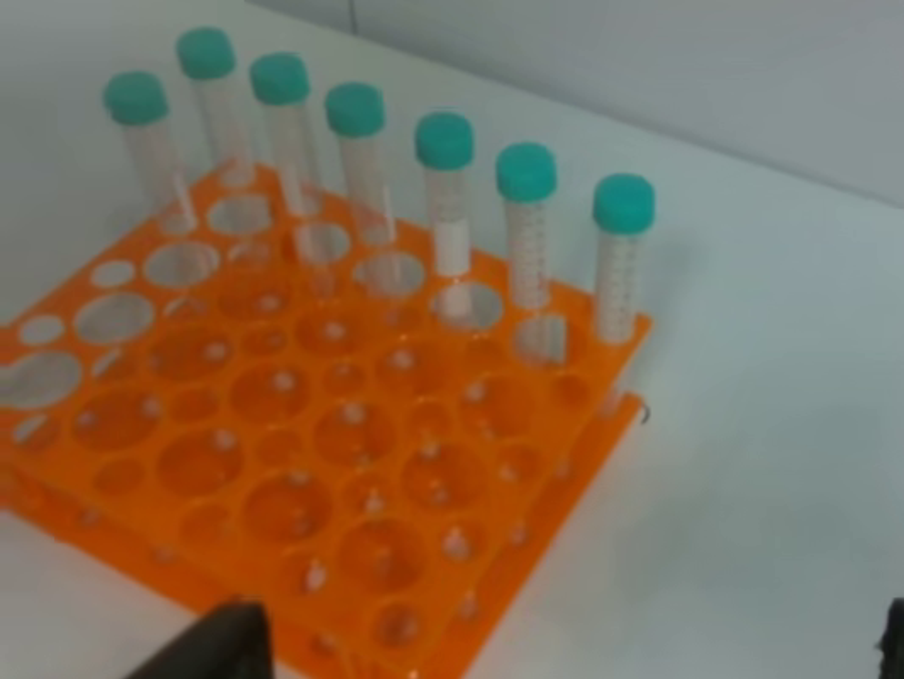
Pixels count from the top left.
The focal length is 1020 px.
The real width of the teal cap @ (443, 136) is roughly 19 mm.
